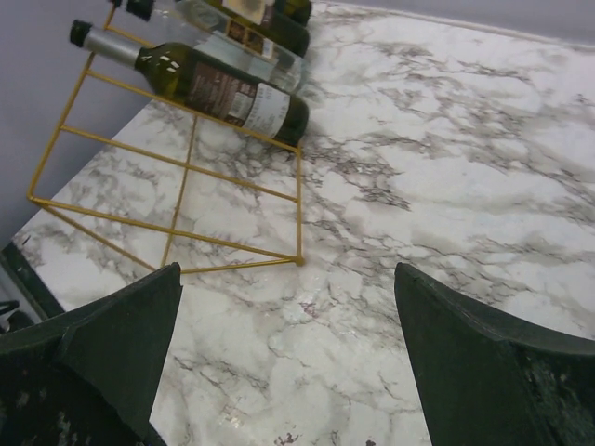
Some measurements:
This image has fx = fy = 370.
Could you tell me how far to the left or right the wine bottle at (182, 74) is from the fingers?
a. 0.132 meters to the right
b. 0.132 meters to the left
b.
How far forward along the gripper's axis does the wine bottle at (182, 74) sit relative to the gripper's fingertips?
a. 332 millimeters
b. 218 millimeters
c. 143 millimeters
a.
